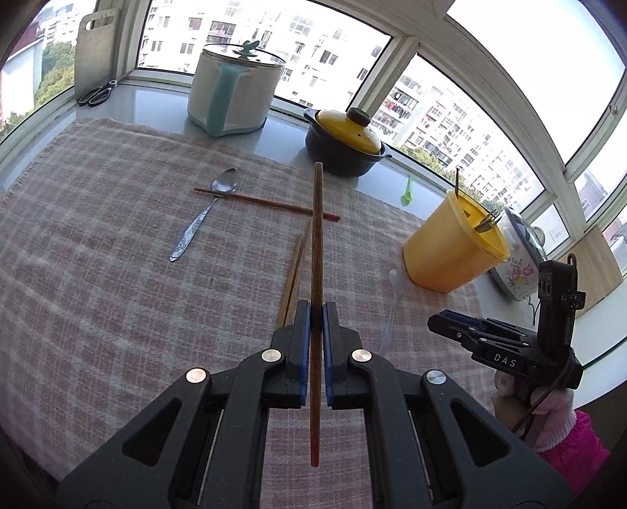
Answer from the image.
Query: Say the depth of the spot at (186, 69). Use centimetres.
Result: 44 cm
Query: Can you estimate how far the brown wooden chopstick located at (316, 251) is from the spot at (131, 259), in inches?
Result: 8 in
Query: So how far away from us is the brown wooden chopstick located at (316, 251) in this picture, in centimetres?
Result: 14 cm
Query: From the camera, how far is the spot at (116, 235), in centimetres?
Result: 21 cm
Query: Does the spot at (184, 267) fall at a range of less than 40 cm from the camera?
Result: yes
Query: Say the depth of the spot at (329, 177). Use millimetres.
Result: 444 mm
